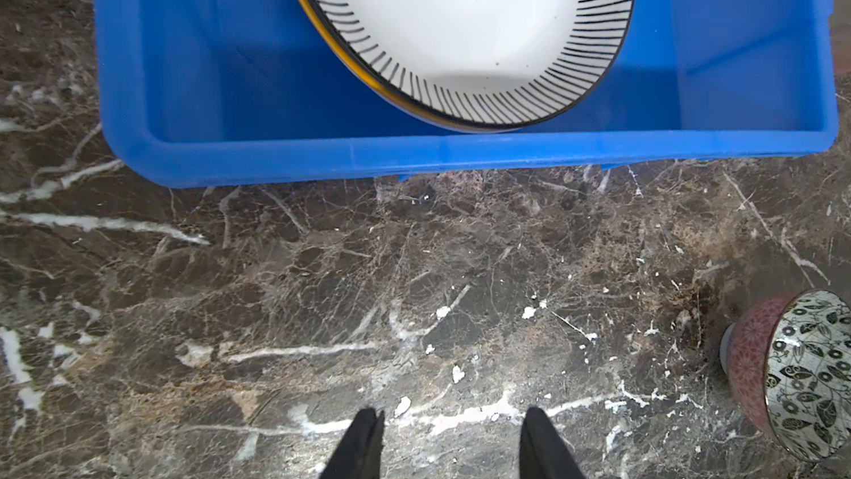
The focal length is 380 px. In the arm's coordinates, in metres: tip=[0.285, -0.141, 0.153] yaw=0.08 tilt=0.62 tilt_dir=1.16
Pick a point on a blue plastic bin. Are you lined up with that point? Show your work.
Blue plastic bin: at (213, 53)
Going straight down, the gripper lands at: (367, 323)
Error right in the image: about -0.083 m
Error up in the image: about 0.137 m
Image right, in the arm's axes = (cos(yaw), sin(yaw)) = (cos(0.08), sin(0.08)) = (0.997, 0.080)
Image up, in the arm's axes = (-sin(yaw), cos(yaw)) = (-0.080, 0.997)
Move = error right * image right + error up * image up = -0.083 * (0.997, 0.080) + 0.137 * (-0.080, 0.997) = (-0.094, 0.130) m
New position = tip + move = (0.285, -0.141) + (-0.094, 0.130) = (0.191, -0.011) m
Distance to move = sqrt((-0.094)^2 + 0.130^2) = 0.160 m
Lined up (within 0.02 m)? 0.160 >= 0.02, so no
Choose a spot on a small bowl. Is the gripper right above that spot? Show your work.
Small bowl: at (793, 362)
Going straight down, the gripper lands at: (367, 323)
Error right in the image: about 0.360 m
Error up in the image: about -0.050 m
Image right, in the arm's axes = (cos(yaw), sin(yaw)) = (cos(0.08), sin(0.08)) = (0.997, 0.080)
Image up, in the arm's axes = (-sin(yaw), cos(yaw)) = (-0.080, 0.997)
Move = error right * image right + error up * image up = 0.360 * (0.997, 0.080) + (-0.050) * (-0.080, 0.997) = (0.363, -0.021) m
New position = tip + move = (0.285, -0.141) + (0.363, -0.021) = (0.648, -0.162) m
Distance to move = sqrt(0.363^2 + (-0.021)^2) = 0.364 m
Lined up (within 0.02 m)? 0.364 >= 0.02, so no
